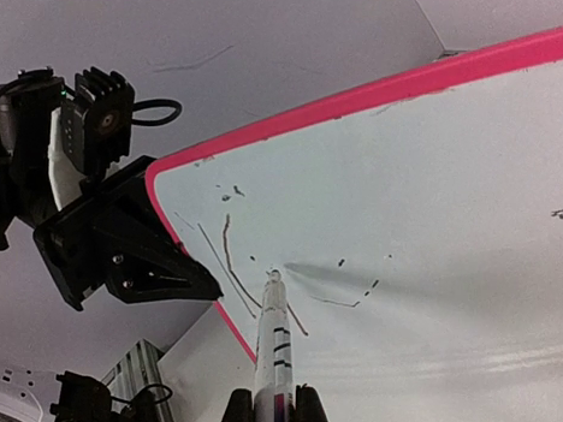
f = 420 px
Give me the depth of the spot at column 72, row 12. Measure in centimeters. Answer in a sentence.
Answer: The z-distance from the camera to the spot at column 72, row 12 is 46.6 cm.
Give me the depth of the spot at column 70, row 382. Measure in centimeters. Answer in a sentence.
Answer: The z-distance from the camera to the spot at column 70, row 382 is 42.1 cm.
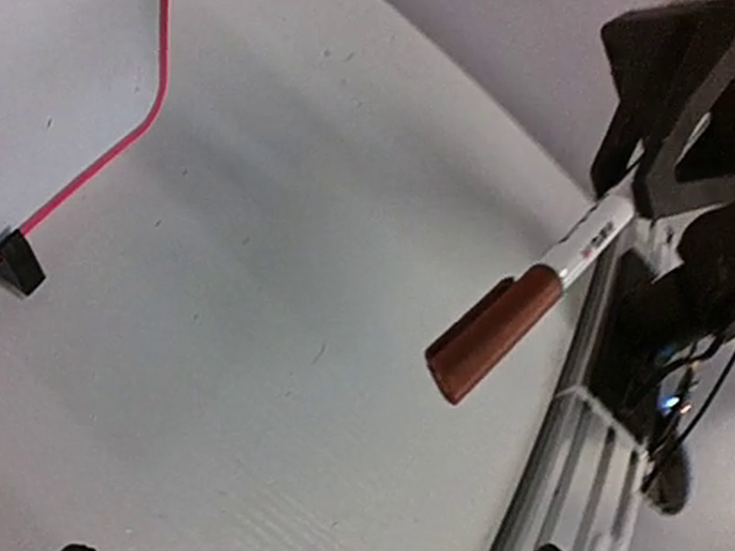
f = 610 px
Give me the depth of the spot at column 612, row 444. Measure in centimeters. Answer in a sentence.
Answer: The z-distance from the camera to the spot at column 612, row 444 is 40.9 cm.
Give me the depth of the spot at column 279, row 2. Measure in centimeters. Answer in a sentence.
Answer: The z-distance from the camera to the spot at column 279, row 2 is 48.1 cm.
